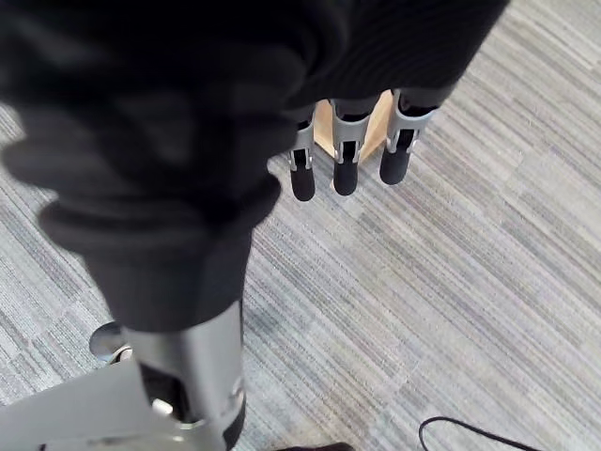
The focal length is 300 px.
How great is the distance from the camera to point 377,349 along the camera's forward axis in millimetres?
593

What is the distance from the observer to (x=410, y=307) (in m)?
0.607

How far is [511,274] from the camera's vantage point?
61.8 cm

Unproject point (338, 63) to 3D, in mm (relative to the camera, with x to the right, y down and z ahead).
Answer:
(13, -43, 73)

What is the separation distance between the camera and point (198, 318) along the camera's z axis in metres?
0.118

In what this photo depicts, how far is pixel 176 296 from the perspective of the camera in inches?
4.26

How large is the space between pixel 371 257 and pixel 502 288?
10.75 inches

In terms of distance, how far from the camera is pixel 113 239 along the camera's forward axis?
8.9cm

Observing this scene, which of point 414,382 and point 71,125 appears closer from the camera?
point 71,125

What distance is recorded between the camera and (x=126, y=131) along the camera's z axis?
7.5cm

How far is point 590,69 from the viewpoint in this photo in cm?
71.2

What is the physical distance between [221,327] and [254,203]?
6.0 cm

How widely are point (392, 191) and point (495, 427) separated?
504mm

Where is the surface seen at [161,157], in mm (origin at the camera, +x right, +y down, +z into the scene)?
(-33, -22, 80)

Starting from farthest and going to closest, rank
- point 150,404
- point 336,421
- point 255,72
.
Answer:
point 336,421 > point 150,404 > point 255,72

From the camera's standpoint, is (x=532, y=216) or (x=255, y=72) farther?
(x=532, y=216)

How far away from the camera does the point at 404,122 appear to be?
135mm

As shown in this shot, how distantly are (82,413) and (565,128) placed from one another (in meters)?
0.985

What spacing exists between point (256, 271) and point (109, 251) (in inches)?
20.83

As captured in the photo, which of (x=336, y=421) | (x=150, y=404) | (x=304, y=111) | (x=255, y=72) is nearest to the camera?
(x=255, y=72)

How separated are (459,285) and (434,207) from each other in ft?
0.562

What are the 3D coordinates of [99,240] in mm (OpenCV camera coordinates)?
(-56, 0, 89)

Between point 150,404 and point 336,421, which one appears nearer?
point 150,404
